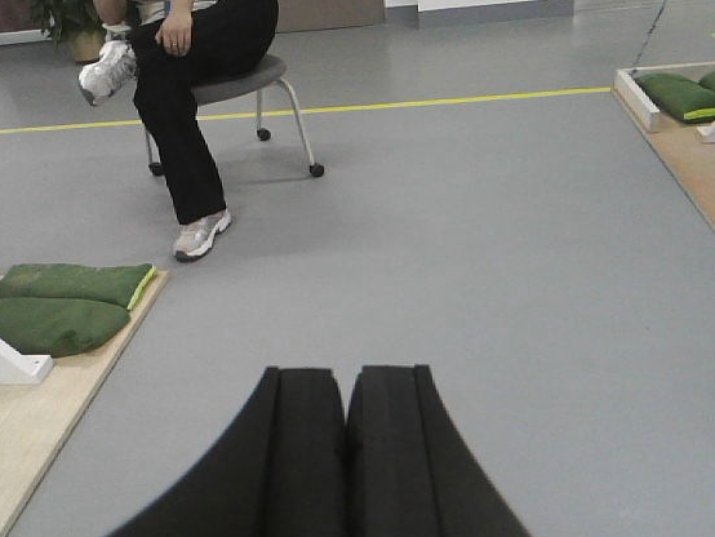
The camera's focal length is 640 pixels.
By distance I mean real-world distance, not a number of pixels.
dist the spot at 53,358 to the spot at 226,535 - 1.65 m.
the spot at 39,298 camera depth - 1.69 m.
nearest to cam (the spot at 702,470|the spot at 489,176) - The spot at 702,470.
closer to viewer the spot at 38,195 vs the spot at 53,358 - The spot at 53,358.
